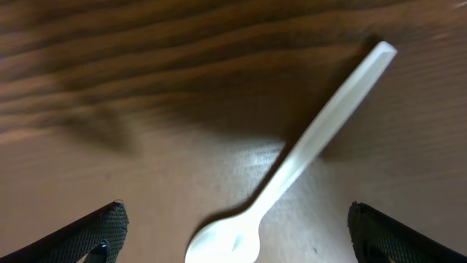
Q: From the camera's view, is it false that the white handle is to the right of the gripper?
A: No
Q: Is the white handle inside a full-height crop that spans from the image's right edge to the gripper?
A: Yes
